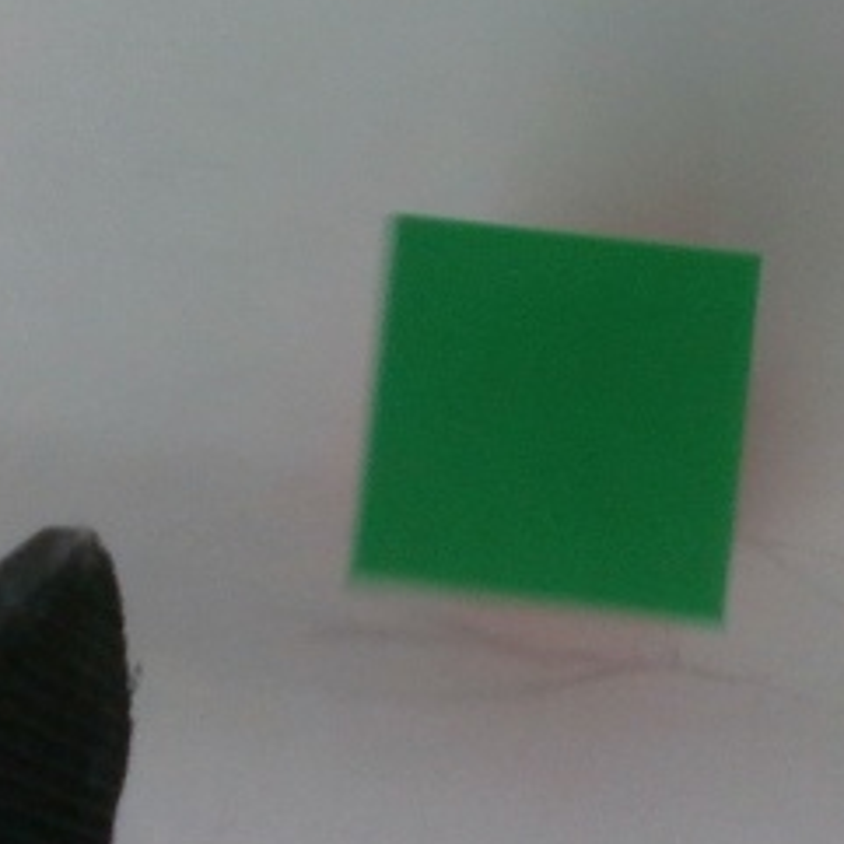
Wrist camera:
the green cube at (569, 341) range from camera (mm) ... 202
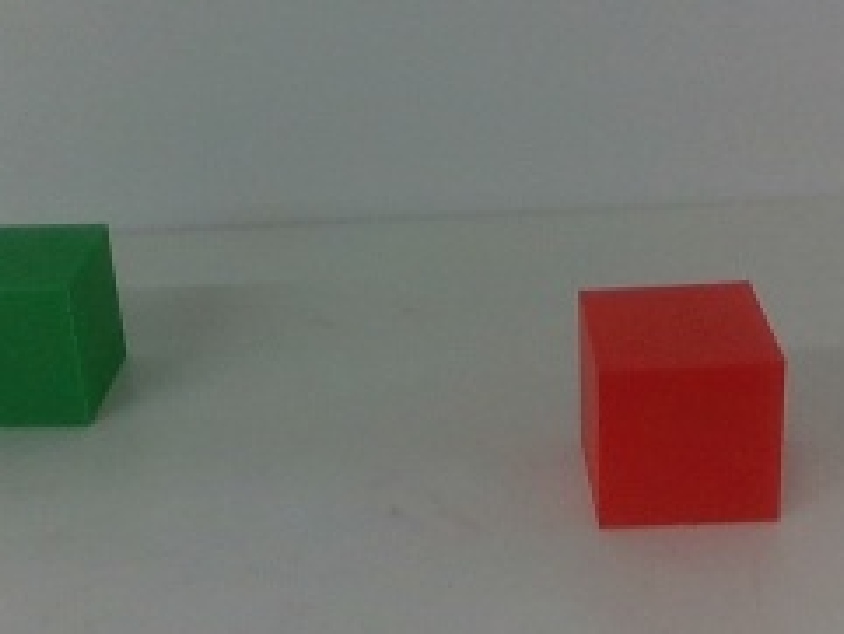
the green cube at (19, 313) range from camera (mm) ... 502
